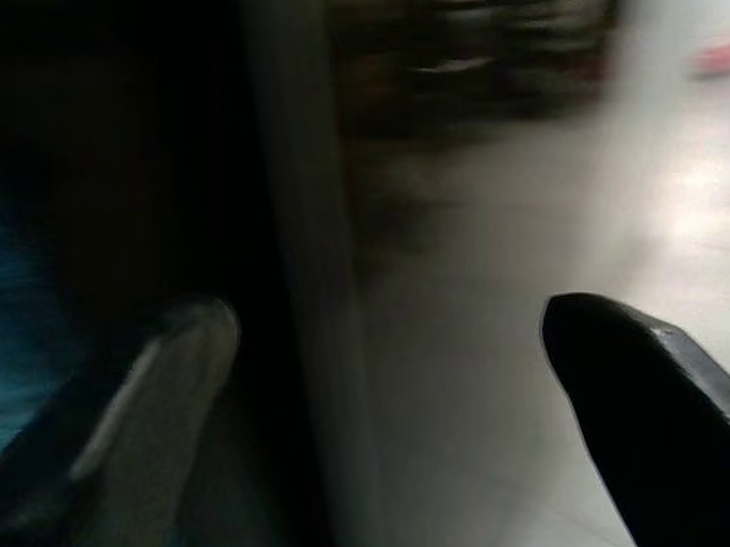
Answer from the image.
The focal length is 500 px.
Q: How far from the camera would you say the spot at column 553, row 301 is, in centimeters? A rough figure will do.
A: 10 centimeters
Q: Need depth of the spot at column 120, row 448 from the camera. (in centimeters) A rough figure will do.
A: 6 centimeters
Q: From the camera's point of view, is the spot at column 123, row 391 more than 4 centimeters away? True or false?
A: true
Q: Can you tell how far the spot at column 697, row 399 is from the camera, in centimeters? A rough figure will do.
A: 6 centimeters
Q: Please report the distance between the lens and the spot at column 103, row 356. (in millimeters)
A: 71 millimeters
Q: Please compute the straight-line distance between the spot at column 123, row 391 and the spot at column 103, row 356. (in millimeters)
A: 10 millimeters
